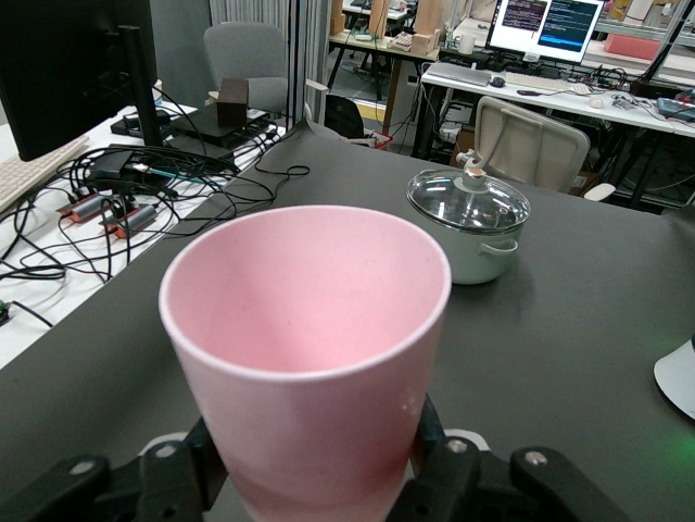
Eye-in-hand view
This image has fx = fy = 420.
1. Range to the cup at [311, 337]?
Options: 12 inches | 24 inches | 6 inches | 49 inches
6 inches
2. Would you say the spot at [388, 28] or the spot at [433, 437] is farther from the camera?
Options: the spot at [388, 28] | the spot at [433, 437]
the spot at [388, 28]
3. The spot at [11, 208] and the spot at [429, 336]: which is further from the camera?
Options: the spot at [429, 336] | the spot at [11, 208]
the spot at [11, 208]
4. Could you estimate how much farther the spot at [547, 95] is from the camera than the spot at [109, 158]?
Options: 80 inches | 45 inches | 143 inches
45 inches
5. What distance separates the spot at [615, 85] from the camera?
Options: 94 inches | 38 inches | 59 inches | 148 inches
94 inches
